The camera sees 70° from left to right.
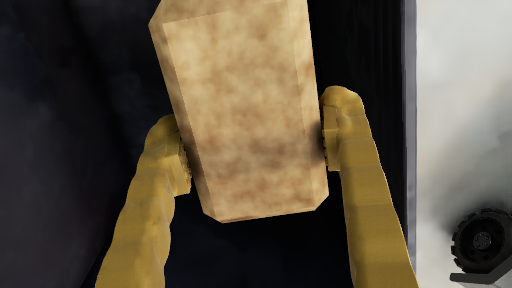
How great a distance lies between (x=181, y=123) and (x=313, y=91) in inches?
2.06

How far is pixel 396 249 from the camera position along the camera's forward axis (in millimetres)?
78

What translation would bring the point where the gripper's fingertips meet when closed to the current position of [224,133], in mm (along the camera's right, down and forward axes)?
(-12, 4, -34)

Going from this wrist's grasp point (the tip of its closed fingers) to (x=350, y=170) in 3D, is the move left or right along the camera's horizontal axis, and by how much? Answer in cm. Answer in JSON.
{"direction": "right", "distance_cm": 2.9}

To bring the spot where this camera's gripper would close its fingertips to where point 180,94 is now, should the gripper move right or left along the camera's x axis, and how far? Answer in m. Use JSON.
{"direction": "left", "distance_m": 0.027}

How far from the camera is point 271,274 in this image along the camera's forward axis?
0.381 m

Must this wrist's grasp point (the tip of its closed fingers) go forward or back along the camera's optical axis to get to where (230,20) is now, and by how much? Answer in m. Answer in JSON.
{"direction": "back", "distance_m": 0.052}

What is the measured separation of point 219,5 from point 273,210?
8.3 centimetres

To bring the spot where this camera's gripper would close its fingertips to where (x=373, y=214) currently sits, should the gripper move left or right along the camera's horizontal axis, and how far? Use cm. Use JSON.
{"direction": "right", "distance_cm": 2.9}

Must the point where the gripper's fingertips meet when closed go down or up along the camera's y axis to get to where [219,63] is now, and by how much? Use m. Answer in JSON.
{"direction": "up", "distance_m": 0.020}

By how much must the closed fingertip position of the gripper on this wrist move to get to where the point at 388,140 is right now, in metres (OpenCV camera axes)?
(0.088, 0.006, 0.069)

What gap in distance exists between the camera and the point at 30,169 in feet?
1.207

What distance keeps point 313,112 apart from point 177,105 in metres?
0.052

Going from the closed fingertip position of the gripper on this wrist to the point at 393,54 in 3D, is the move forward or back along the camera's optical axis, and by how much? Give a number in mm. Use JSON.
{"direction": "forward", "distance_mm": 30}

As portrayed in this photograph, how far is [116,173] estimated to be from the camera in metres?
0.547

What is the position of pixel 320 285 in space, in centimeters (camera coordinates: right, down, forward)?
(6.3, 13.8, 35.7)

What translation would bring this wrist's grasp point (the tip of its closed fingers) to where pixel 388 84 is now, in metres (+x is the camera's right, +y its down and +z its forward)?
(0.081, -0.028, 0.048)

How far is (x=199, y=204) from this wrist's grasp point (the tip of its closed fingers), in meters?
0.375

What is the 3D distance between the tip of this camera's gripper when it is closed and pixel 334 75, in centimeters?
27.1

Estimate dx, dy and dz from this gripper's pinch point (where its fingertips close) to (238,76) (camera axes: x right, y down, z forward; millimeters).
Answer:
(-6, -16, -44)
